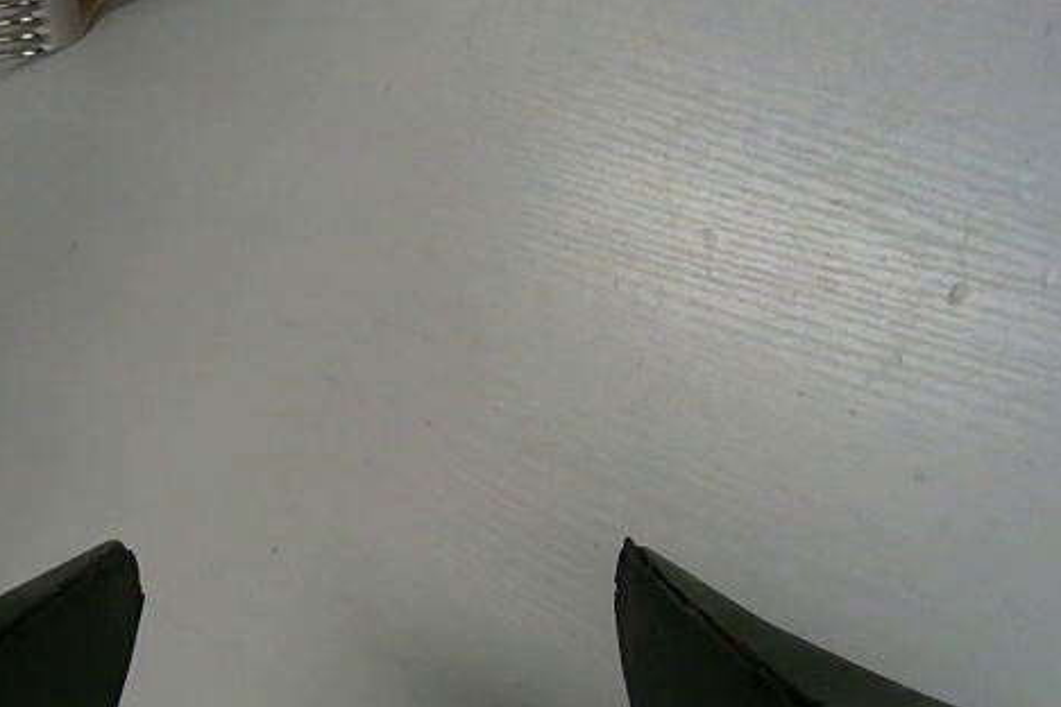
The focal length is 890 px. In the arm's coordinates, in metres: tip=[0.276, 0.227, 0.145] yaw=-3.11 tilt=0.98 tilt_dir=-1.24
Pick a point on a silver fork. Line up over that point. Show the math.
Silver fork: pixel (37, 23)
Going straight down, the gripper lands at: (564, 534)
Offset right in the image ≈ -0.207 m
Offset up in the image ≈ 0.196 m
Image right, in the arm's axes = (cos(yaw), sin(yaw)) = (cos(-3.11), sin(-3.11)) = (-1.000, -0.032)
Image up, in the arm's axes = (-sin(yaw), cos(yaw)) = (0.032, -1.000)
Move = offset right * image right + offset up * image up = -0.207 * (-1.000, -0.032) + 0.196 * (0.032, -1.000) = (0.213, -0.189) m
Goal = tip + move = (0.276, 0.227) + (0.213, -0.189) = (0.489, 0.038) m
Distance to move = sqrt(0.213^2 + (-0.189)^2) = 0.285 m
Lined up before moving (within 0.02 m)? 0.285 >= 0.02, so no
